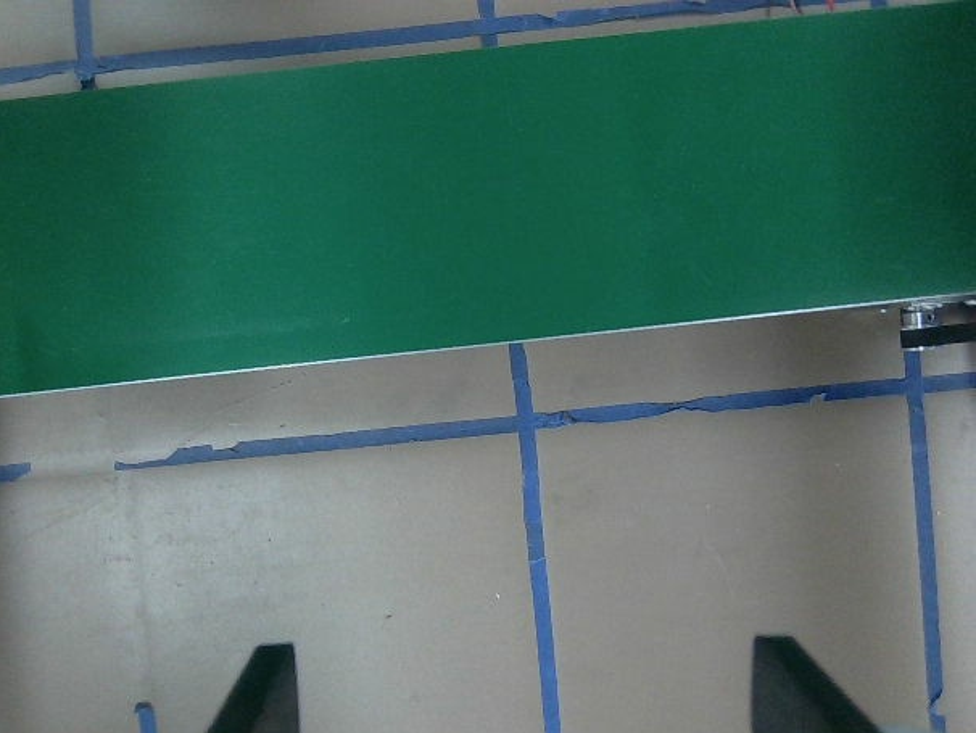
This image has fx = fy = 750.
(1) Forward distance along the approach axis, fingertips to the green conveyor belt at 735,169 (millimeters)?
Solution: 238 mm
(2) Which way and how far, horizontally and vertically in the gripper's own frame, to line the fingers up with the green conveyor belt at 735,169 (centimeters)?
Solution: right by 12.5 cm, up by 14.3 cm
